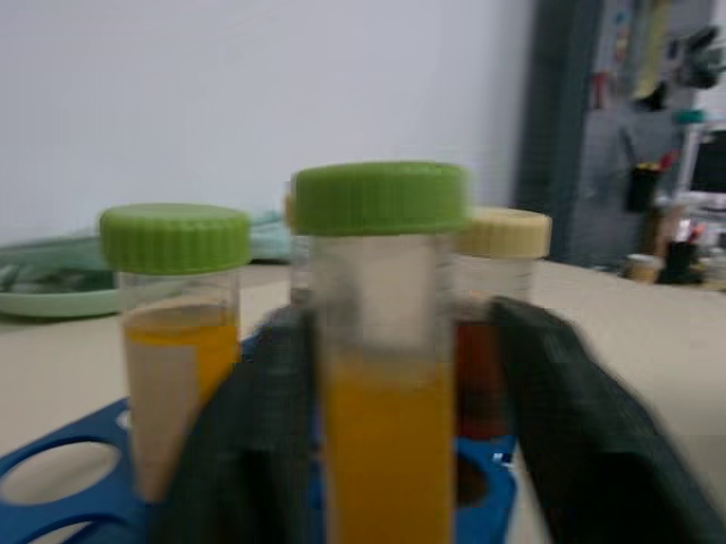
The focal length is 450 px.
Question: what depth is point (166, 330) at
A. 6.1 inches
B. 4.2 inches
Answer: B.

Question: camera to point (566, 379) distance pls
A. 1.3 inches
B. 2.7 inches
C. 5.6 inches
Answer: B.

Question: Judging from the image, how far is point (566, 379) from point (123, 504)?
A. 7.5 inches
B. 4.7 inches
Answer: B.

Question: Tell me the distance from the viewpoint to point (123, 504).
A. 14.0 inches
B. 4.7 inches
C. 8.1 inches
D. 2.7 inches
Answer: B.

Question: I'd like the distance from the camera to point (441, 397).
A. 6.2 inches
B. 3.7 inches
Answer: B.

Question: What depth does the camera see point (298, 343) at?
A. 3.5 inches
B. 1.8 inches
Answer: A.

